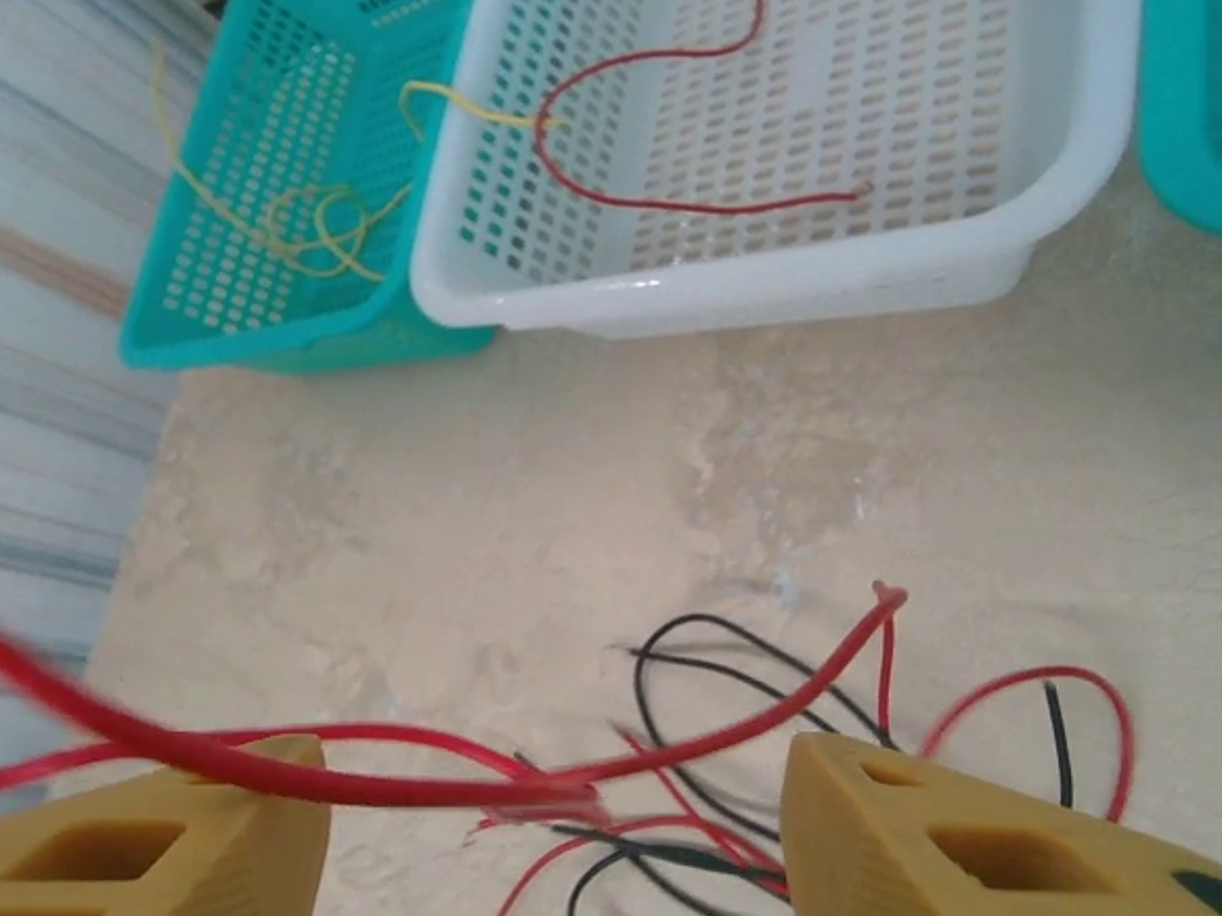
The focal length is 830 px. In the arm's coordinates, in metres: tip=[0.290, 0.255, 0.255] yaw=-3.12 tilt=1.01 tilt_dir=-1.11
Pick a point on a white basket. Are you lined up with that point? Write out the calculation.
White basket: at (971, 97)
Spot straight below the gripper: (969, 809)
Error right in the picture ≈ 0.054 m
Error up in the picture ≈ 0.277 m
Picture right, in the arm's axes = (cos(yaw), sin(yaw)) = (cos(-3.12), sin(-3.12)) = (-1.000, -0.022)
Picture up, in the arm's axes = (-sin(yaw), cos(yaw)) = (0.022, -1.000)
Move = error right × picture right + error up × picture up = 0.054 × (-1.000, -0.022) + 0.277 × (0.022, -1.000) = (-0.048, -0.278) m
Target = tip + move = (0.290, 0.255) + (-0.048, -0.278) = (0.242, -0.023) m
Length of the move = √((-0.048)² + (-0.278)²) = 0.282 m
Lined up (within 0.02 m)? 0.282 ≥ 0.02, so no
